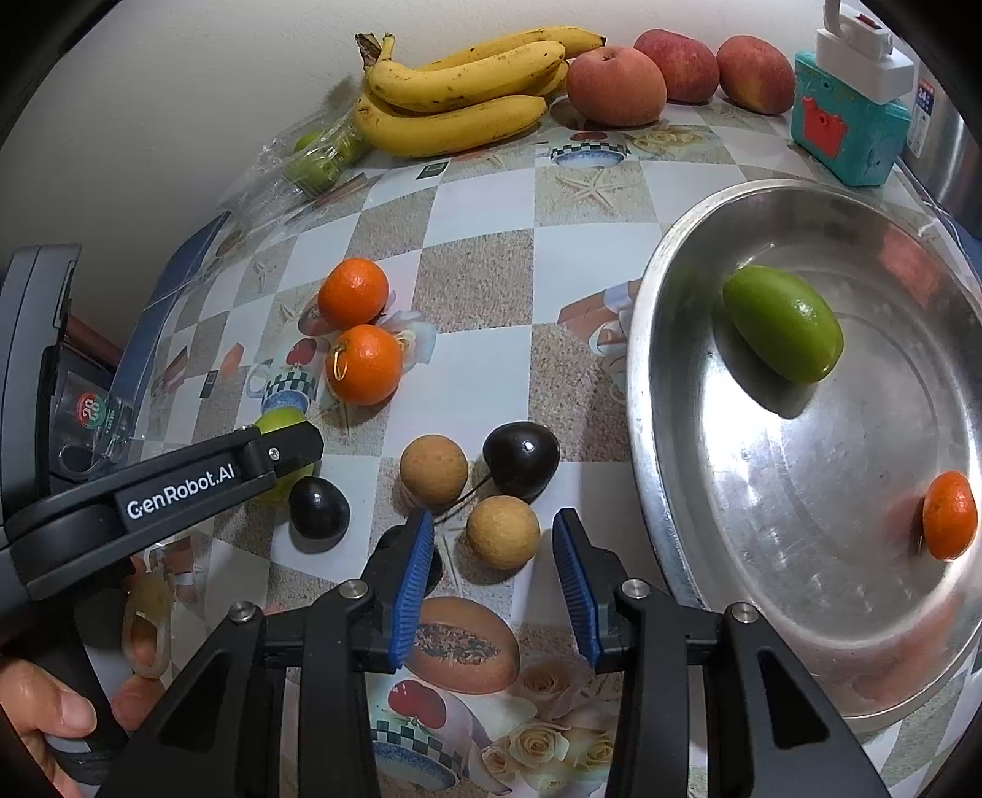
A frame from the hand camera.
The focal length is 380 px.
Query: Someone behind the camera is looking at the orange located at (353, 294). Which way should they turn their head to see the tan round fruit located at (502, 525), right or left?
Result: Right.
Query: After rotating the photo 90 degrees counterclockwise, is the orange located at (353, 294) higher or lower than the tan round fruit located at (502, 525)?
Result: Lower.
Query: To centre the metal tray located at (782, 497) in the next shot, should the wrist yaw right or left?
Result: Right.
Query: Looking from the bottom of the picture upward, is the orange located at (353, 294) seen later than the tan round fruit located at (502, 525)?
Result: Yes.
